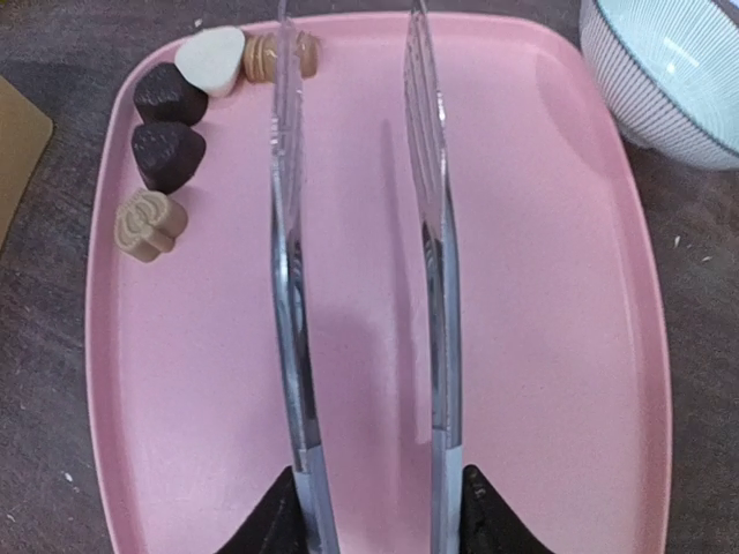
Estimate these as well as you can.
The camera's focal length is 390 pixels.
What depth does the camera see the spot at pixel (631,416) at? Tell me briefly.
Approximately 128 mm.
What depth does the camera see the spot at pixel (207,284) at? Tell me briefly.
Approximately 135 mm.
What depth does the camera see the spot at pixel (218,254) at? Tell me briefly.
Approximately 137 mm.
What depth does the camera see the spot at pixel (185,28) at? Tell me briefly.
Approximately 164 mm.
